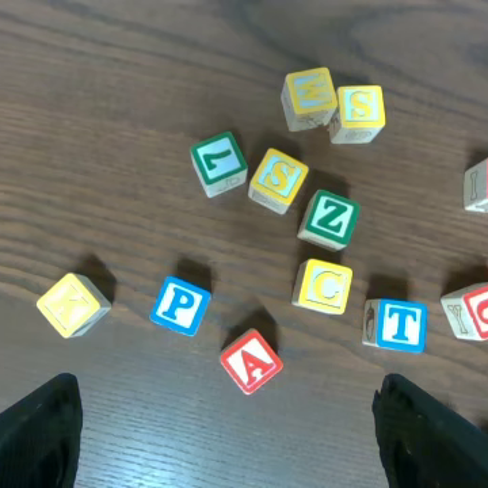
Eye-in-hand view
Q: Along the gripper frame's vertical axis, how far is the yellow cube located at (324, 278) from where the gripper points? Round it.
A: It's 0.07 meters down.
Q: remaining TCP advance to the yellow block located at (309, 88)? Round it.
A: 0.24 meters forward.
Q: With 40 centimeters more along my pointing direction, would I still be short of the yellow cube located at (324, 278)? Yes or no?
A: No
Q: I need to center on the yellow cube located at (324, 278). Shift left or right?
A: Right, I think.
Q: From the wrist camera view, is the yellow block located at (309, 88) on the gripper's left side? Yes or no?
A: No
